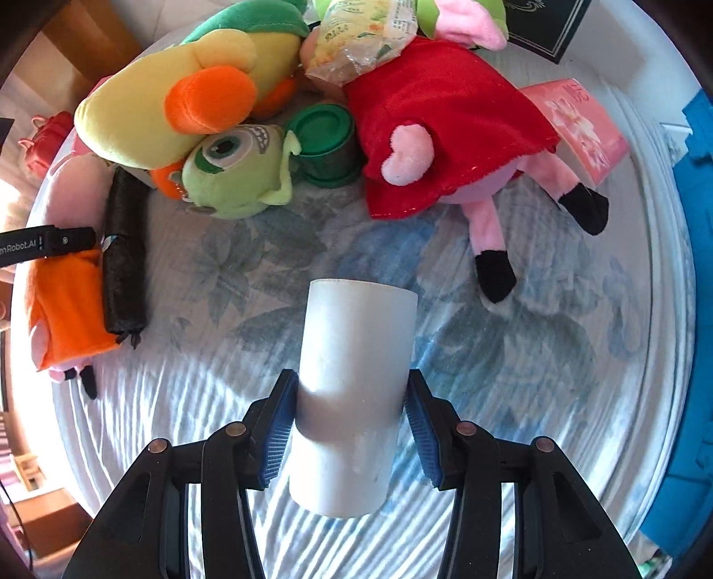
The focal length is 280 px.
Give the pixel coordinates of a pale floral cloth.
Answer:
(250, 276)

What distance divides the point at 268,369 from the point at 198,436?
77 mm

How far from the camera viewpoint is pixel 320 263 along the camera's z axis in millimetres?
151

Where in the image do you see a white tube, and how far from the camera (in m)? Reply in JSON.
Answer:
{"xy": [356, 382], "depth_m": 0.090}

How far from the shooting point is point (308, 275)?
0.15 meters

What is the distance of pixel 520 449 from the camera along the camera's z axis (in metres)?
0.06

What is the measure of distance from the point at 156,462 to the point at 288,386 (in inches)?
2.23

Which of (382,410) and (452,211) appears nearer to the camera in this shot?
(382,410)

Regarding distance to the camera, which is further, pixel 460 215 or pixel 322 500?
pixel 460 215

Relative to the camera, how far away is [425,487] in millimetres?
127

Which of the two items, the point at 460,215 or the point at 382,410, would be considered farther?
the point at 460,215

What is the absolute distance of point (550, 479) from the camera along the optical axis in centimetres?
4.6

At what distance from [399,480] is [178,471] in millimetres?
118

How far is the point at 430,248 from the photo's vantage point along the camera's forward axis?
5.59 inches

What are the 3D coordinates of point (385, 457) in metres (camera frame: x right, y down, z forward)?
(0.012, 0.060, 0.095)

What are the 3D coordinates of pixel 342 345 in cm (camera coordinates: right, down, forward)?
(-0.4, 1.4, 9.1)

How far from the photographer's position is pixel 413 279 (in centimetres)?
14.2

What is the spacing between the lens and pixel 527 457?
6.0 cm

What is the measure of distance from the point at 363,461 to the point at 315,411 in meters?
0.03
